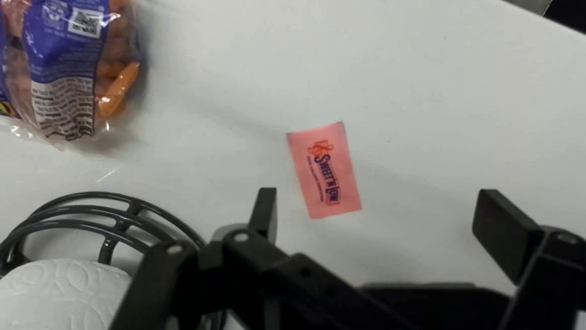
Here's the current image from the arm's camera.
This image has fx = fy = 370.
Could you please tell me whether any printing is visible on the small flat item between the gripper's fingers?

Yes, there is dark printing on it.

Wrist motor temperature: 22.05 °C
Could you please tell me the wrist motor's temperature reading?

It is 22.05 °C.

Quick one: the spot at (x=130, y=194) or the spot located at (x=56, y=306), which is farther out from the camera? Reply in plain English.

Checking the spot located at (x=56, y=306) against the spot at (x=130, y=194), the farther from the camera turns out to be the spot at (x=130, y=194).

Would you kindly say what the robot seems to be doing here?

It seems to be reaching with an open gripper to pick up a small pink packet.

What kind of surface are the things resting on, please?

They are resting on a plain white surface, which looks like a tabletop.

